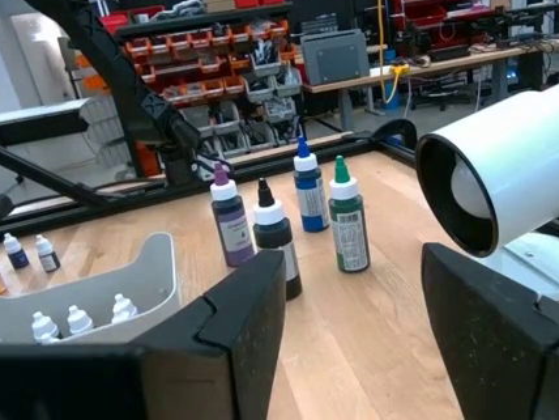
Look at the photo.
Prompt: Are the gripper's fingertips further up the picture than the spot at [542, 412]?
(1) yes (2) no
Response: 1

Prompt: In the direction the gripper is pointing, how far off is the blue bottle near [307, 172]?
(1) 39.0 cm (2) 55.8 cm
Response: 1

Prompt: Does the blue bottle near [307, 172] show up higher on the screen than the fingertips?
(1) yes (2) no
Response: 1

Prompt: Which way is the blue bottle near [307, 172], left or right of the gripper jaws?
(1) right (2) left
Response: 2

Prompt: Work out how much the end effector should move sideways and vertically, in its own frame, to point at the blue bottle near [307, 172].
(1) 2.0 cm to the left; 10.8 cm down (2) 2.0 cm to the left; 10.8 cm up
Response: 1

